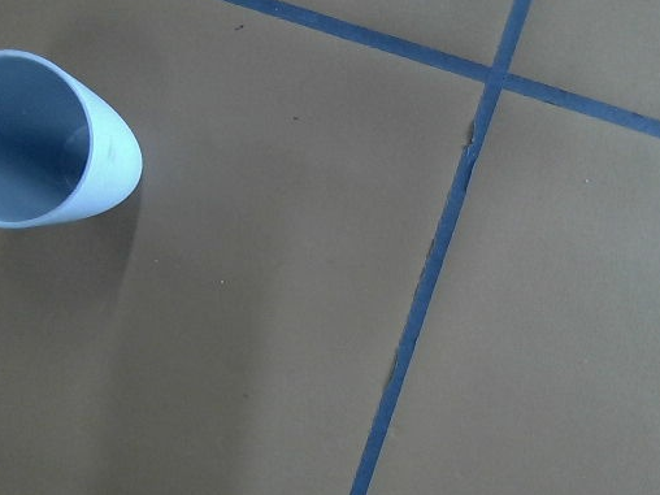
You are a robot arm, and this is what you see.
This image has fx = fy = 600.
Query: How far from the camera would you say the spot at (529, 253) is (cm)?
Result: 37.3
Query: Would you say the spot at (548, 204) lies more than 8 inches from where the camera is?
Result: yes
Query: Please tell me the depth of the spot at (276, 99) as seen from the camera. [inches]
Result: 14.6
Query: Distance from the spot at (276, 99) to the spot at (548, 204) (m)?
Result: 0.180
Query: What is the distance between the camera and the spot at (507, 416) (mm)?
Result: 377
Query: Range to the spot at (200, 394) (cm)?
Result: 37.8
